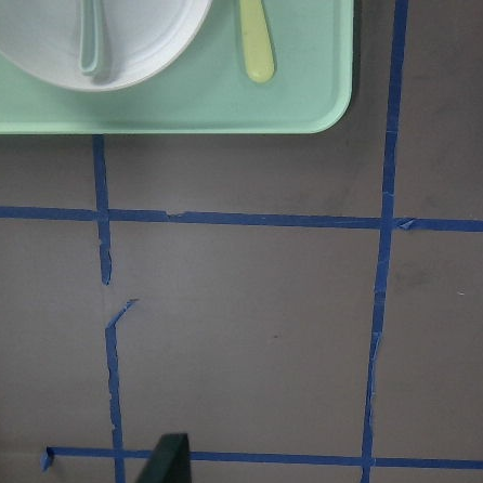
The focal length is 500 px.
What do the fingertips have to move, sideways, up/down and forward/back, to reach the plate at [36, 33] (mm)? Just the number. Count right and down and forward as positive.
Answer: [-216, -207, 240]
